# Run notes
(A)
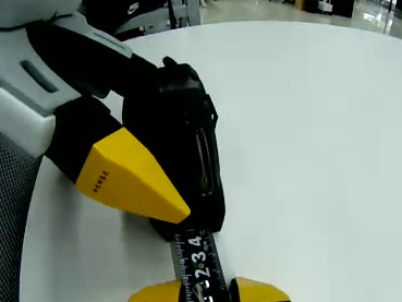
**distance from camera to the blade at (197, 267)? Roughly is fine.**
4 inches

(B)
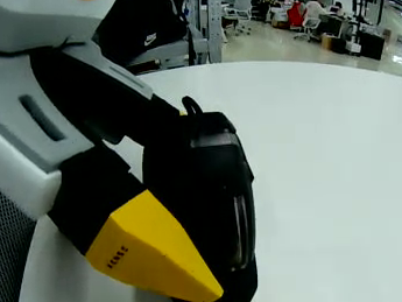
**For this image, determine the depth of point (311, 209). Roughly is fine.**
7 inches

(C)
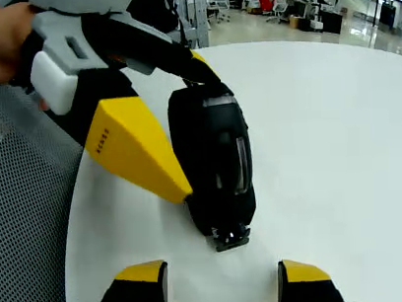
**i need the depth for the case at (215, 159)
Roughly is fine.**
4 inches

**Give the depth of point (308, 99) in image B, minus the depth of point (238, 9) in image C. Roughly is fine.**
-171 inches

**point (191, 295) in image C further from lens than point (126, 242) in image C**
no

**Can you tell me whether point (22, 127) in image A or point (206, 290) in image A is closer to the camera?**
point (22, 127) in image A

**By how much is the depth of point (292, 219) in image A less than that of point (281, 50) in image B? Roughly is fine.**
125 inches

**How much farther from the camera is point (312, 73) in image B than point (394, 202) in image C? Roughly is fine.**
11 inches

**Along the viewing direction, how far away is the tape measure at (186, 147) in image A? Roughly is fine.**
4 inches

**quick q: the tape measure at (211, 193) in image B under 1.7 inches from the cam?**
no

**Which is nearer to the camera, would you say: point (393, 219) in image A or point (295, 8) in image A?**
point (393, 219) in image A

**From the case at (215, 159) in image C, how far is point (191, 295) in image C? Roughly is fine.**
4 inches

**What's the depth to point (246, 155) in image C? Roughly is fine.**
4 inches

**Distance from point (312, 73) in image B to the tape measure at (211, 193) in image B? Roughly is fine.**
17 inches

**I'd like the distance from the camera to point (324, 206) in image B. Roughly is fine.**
7 inches

